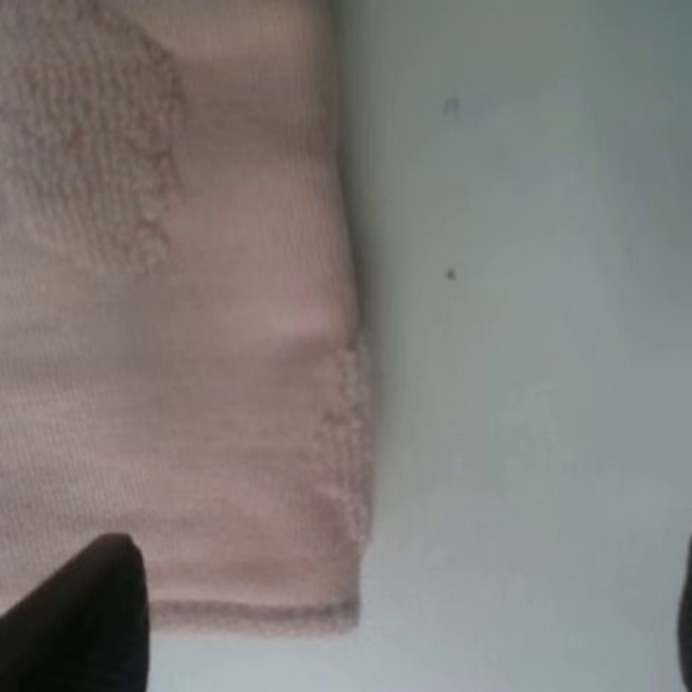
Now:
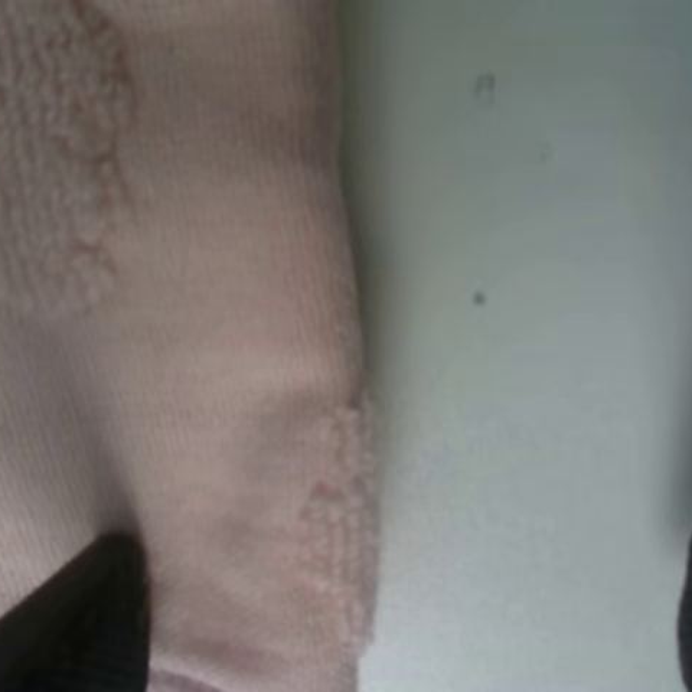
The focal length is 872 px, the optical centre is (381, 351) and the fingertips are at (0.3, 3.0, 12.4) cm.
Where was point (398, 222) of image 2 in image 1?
[386, 218]
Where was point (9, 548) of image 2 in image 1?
[74, 475]
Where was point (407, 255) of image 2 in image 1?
[393, 244]
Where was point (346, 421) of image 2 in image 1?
[346, 361]
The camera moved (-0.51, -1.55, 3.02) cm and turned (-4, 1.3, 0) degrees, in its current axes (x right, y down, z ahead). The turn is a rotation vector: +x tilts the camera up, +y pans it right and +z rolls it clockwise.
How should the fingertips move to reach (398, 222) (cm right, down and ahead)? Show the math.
Same point in image 1: (386, 218)
Lens distortion: small
Corrected for the turn = (386, 218) rotated by (4, -1.3, 0) degrees = (366, 155)
Disparity in y = 155 - 222 = -67 px
Pixels from centre = 155 - 351 = -196 px
Depth = (focal length × move down - pixels from centre × move ahead) / disparity = (872 × (-1.55) - (-196) × 3.02) / (-67) = (-1351.6 - (-591.92)) / (-67) = -759.68 / (-67) = 11.3 cm
Right of the camera = (x - centre x) × depth / focal length = (398 - 381) × 11.3 / 872 = 0.2 cm
Down from the camera = (y - centre y) × depth / focal length = (222 - 351) × 11.3 / 872 = -1.7 cm
From the fingertips = (right, down, depth) - fingertips = (0.2, -1.7, 11.3) - (0.3, 3.0, 12.4) = (-0.1, -4.7, -1.1) cm
Between the fingers? no
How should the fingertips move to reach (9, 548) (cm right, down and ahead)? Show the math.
Same point in image 1: (74, 475)
Lens distortion: small
Corrected for the turn = (74, 475) rotated by (4, -1.3, 0) degrees = (54, 414)
Disparity in y = 414 - 548 = -134 px
Pixels from centre = 414 - 351 = 63 px
Depth = (focal length × move down - pixels from centre × move ahead) / disparity = (872 × (-1.55) - 63 × 3.02) / (-134) = (-1351.6 - 190.26) / (-134) = -1541.86 / (-134) = 11.5 cm
Right of the camera = (x - centre x) × depth / focal length = (9 - 381) × 11.5 / 872 = -4.9 cm
Down from the camera = (y - centre y) × depth / focal length = (548 - 351) × 11.5 / 872 = 2.6 cm
From the fingertips = (right, down, depth) - fingertips = (-4.9, 2.6, 11.5) - (0.3, 3.0, 12.4) = (-5.2, -0.4, -0.9) cm
Between the fingers? no
